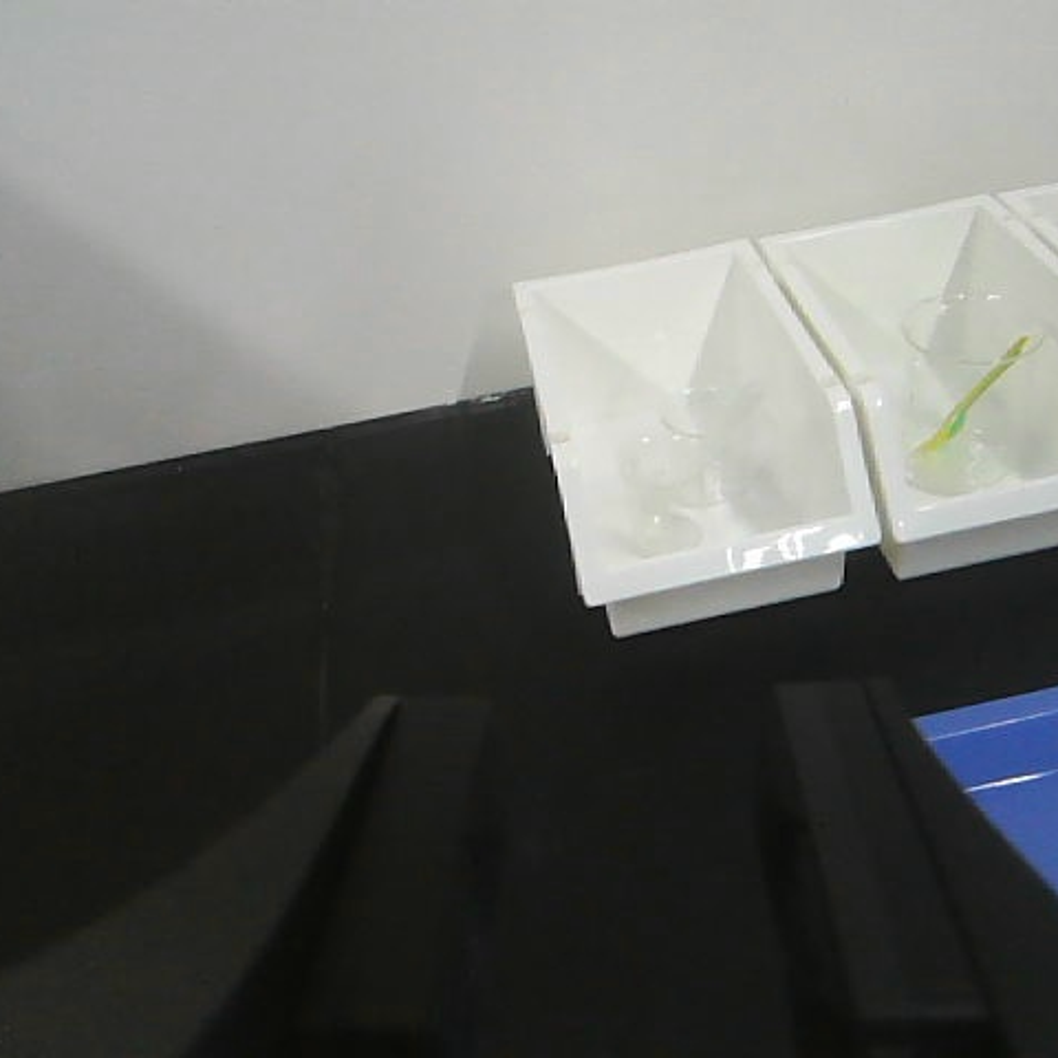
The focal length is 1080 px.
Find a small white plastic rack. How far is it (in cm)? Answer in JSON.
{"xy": [627, 340], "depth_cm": 69.9}
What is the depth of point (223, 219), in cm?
66.9
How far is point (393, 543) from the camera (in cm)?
66.8
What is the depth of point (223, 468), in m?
0.747
